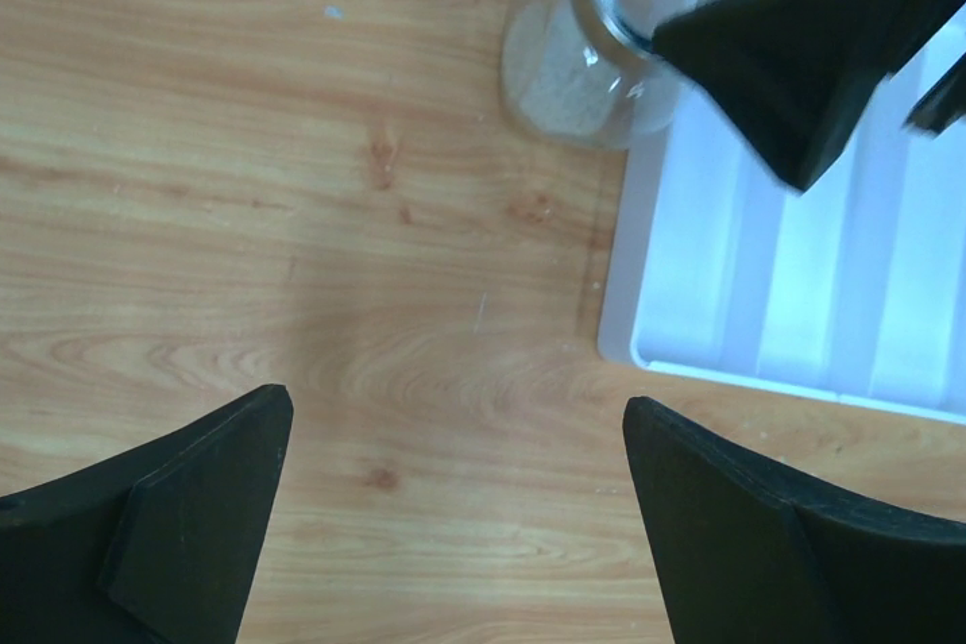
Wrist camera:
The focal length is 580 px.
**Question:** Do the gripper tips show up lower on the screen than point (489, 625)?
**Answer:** no

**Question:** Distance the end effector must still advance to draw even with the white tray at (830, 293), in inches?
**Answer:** 7.0

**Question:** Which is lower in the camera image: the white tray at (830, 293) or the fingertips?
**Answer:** the fingertips

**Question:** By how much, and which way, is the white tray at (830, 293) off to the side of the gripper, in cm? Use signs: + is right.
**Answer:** +23.6

